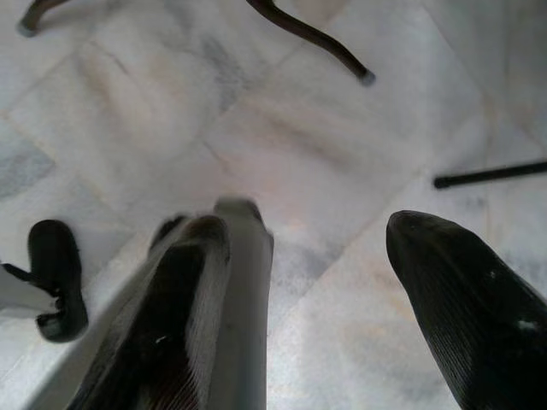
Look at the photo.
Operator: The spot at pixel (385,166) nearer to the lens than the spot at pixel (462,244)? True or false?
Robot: False
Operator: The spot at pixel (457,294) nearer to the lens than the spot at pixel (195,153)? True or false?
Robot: True
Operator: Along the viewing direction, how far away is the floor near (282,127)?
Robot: In camera coordinates, the floor near (282,127) has a depth of 63.3 cm.
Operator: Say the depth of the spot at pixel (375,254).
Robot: The camera's distance to the spot at pixel (375,254) comes out to 61.8 cm.
